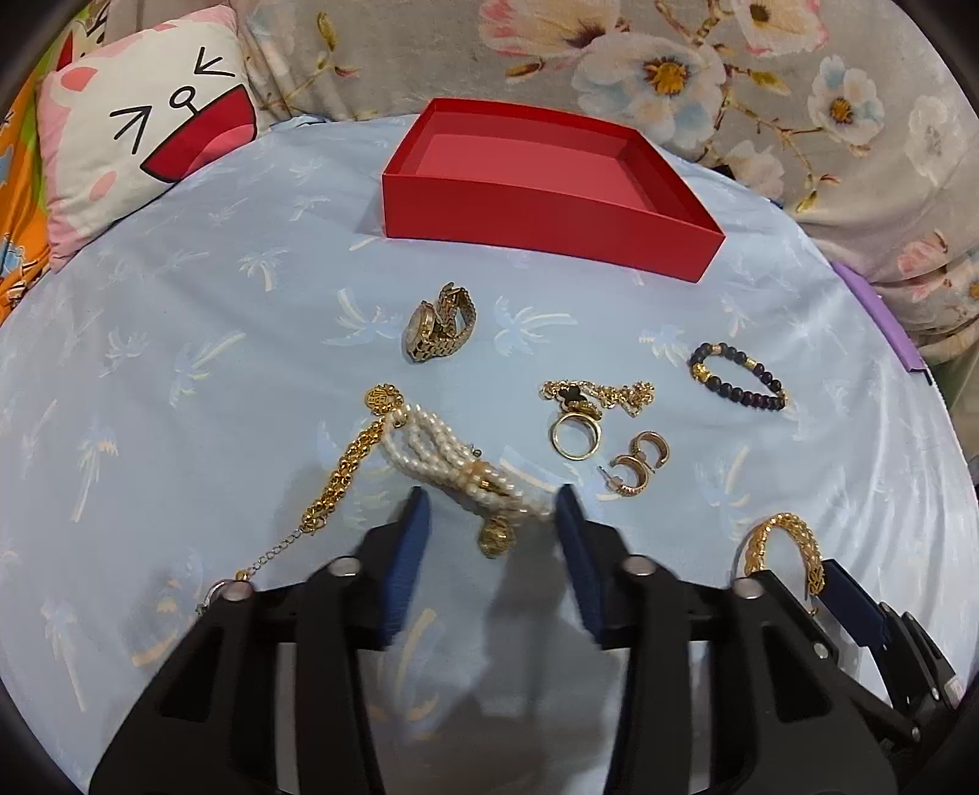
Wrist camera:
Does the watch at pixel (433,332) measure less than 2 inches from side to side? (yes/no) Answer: yes
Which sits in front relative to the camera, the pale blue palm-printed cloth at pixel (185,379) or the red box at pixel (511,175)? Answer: the pale blue palm-printed cloth
